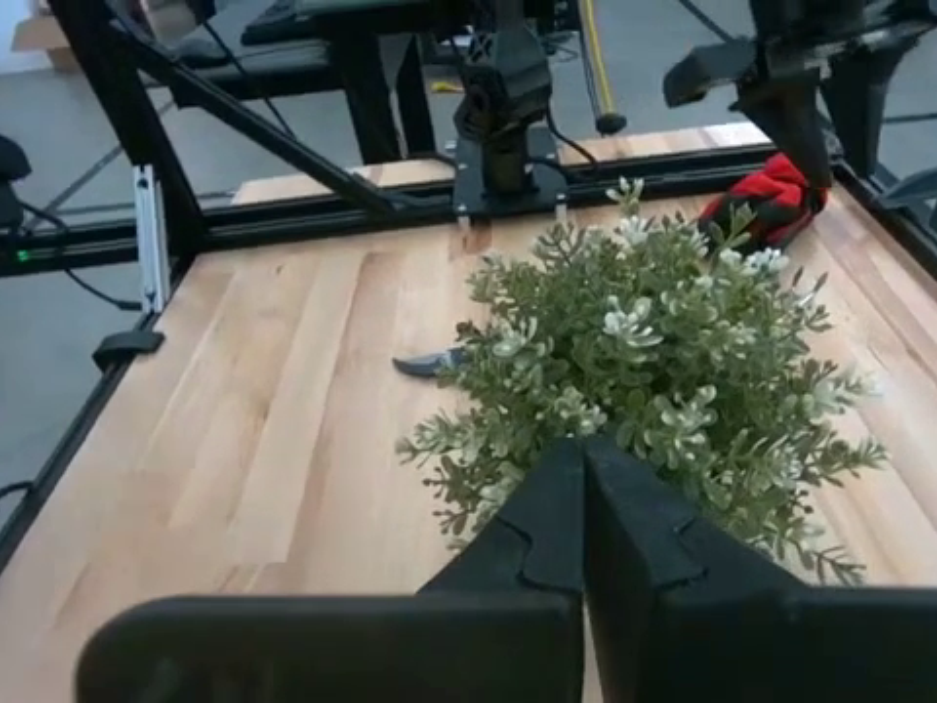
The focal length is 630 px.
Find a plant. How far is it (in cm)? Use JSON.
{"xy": [637, 344], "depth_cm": 20.1}
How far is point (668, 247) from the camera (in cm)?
25.9
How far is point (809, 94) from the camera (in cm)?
37.6
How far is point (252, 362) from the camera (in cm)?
55.6
